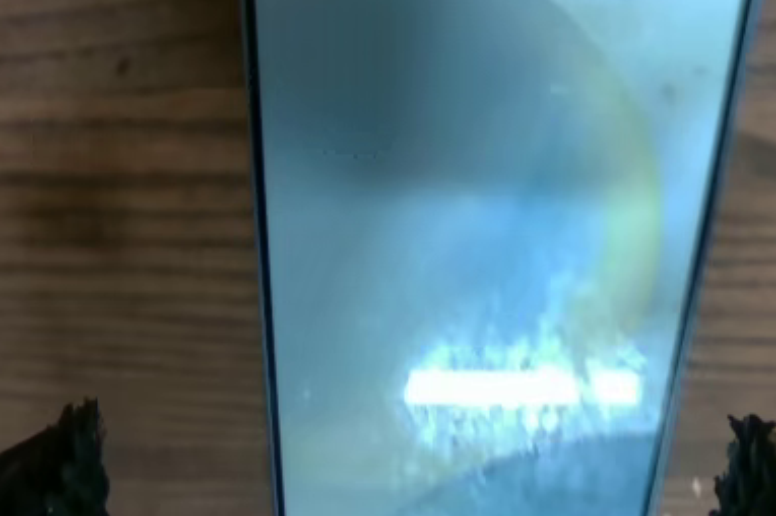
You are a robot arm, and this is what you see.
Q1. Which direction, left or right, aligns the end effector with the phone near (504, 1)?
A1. Right, that's it.

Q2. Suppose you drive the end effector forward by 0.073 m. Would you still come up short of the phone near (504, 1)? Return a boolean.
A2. False

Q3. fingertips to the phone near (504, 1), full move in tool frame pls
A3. It's 0.013 m to the right, 0.059 m up and 0.030 m forward in the gripper's frame.

